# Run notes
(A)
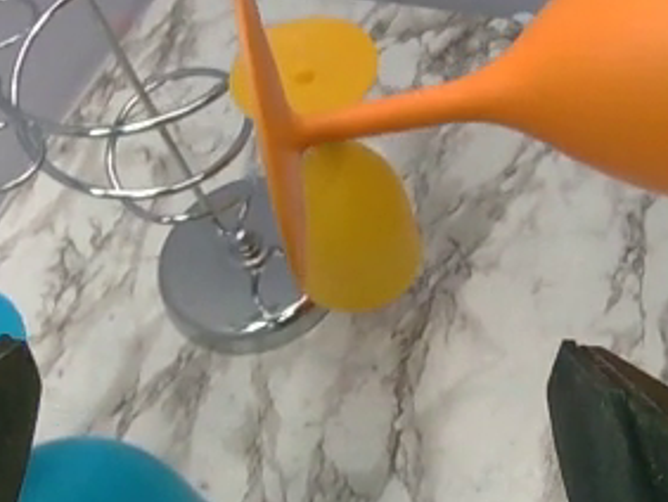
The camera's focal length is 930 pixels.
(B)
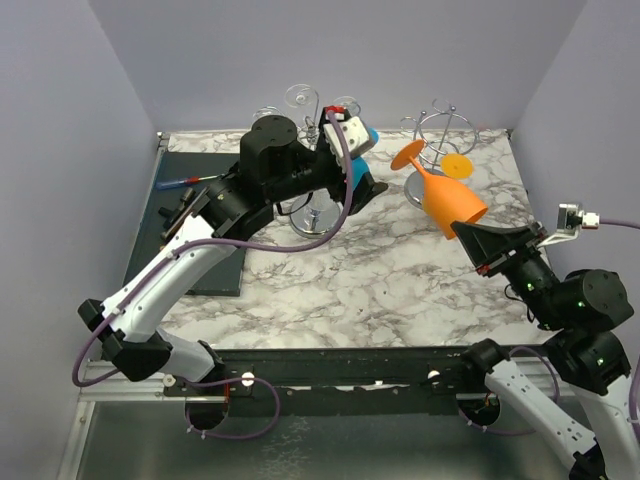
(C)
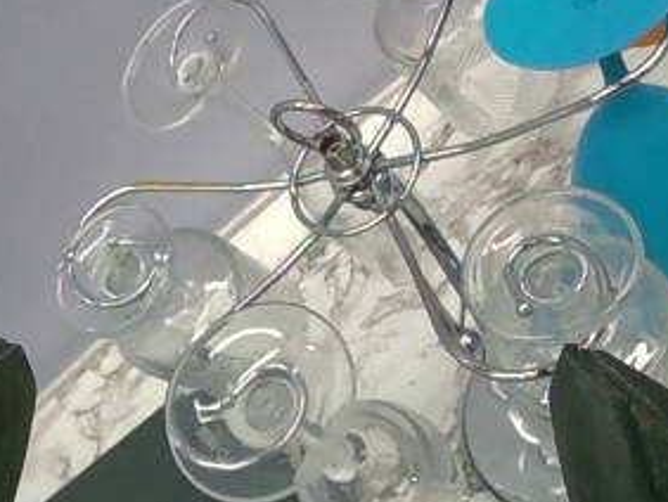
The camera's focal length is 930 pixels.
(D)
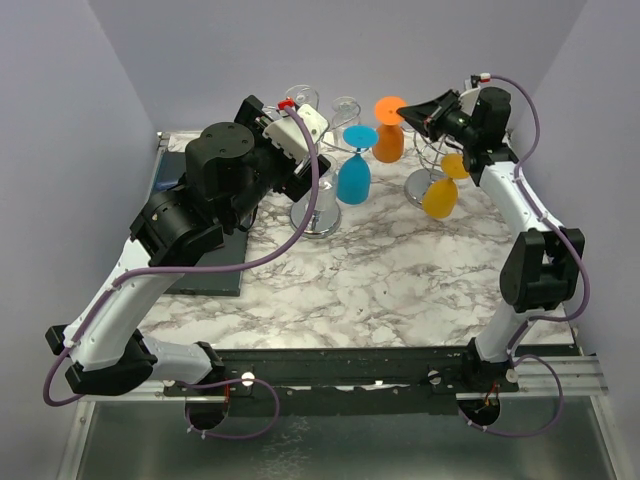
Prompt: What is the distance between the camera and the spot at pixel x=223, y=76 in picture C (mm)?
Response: 411

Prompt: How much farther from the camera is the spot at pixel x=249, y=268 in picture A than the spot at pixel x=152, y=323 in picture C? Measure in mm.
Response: 302

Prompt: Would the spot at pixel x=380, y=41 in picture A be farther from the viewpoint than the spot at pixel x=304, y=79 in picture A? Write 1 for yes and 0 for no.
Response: 1

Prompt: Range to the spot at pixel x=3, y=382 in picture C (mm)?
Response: 134

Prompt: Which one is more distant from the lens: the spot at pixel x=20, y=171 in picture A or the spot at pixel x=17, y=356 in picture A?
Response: spot at pixel x=20, y=171 in picture A

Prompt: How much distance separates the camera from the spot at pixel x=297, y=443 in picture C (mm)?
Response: 309

